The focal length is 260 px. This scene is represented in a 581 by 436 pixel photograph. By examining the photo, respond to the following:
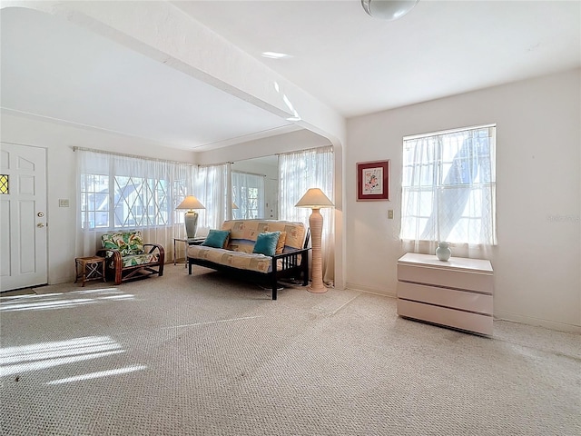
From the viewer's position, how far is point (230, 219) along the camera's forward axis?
5348mm

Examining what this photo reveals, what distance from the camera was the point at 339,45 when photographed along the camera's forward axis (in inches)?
80.1

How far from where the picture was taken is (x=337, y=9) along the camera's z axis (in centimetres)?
166

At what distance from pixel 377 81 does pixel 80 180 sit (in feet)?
15.0

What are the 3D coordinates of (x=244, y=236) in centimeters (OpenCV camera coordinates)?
(-77, 31, 445)

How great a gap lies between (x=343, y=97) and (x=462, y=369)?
2.76 meters

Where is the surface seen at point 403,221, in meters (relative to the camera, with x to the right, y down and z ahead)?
(1.41, 0.04, 3.30)

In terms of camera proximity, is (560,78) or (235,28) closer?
(235,28)

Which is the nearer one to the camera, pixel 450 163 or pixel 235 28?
pixel 235 28

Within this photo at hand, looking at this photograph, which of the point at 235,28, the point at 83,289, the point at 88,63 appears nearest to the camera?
the point at 235,28

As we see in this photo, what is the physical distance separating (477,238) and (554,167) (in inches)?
35.7

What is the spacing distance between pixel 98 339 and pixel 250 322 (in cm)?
130

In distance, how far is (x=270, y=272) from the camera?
10.9 feet

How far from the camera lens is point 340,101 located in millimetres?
3105

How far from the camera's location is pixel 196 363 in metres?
1.92

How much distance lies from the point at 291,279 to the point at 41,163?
13.4 ft

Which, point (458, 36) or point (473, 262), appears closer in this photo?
point (458, 36)

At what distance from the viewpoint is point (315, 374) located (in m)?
1.80

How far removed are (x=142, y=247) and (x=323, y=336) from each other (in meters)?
3.72

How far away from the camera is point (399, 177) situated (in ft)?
10.9

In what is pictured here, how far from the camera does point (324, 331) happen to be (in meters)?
2.43

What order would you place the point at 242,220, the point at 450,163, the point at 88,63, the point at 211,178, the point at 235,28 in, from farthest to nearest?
the point at 211,178 > the point at 242,220 > the point at 450,163 > the point at 88,63 > the point at 235,28

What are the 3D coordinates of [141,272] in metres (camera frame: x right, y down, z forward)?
(-2.57, 0.93, 4.54)
